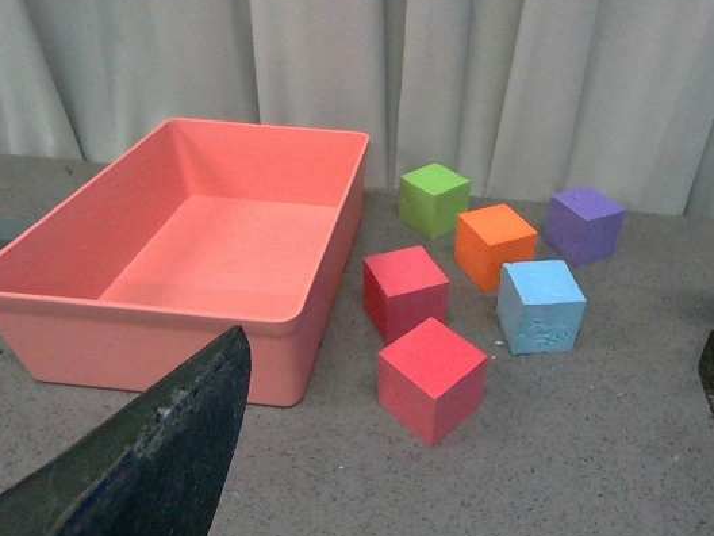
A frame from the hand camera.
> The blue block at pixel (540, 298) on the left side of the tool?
No
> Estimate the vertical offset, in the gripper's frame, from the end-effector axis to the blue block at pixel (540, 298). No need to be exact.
20 cm down
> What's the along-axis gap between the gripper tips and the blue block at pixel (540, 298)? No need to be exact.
About 30 cm
